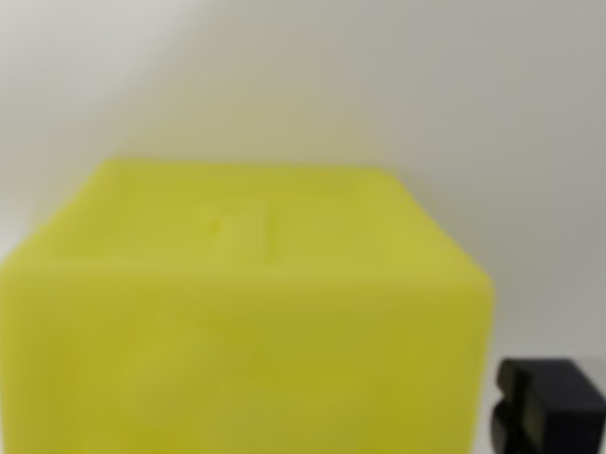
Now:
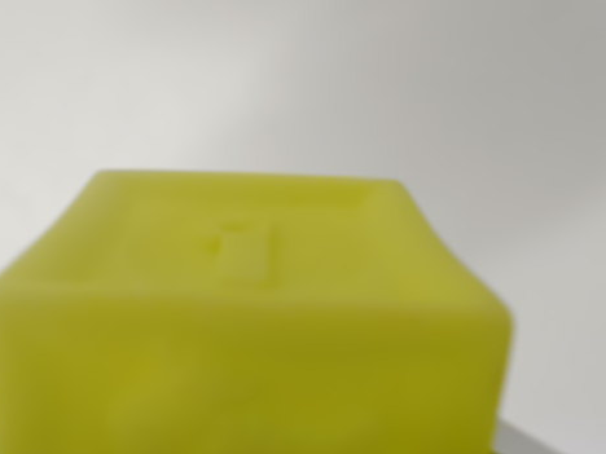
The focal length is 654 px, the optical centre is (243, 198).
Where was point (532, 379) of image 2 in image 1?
out of view
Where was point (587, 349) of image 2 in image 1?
out of view
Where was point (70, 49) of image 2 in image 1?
out of view
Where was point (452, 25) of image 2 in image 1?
out of view
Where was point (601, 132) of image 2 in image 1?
out of view
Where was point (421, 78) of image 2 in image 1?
out of view
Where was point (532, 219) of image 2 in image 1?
out of view
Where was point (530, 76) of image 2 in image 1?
out of view
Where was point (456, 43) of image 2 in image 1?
out of view
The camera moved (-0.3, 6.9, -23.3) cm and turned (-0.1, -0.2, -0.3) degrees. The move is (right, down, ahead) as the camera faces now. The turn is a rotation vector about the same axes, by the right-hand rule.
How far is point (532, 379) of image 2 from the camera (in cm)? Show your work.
Same point in image 1: out of view, so can't triangulate
Depth: about 41.4 cm
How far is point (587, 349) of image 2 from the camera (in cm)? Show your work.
Same point in image 1: out of view, so can't triangulate
Depth: about 40.7 cm
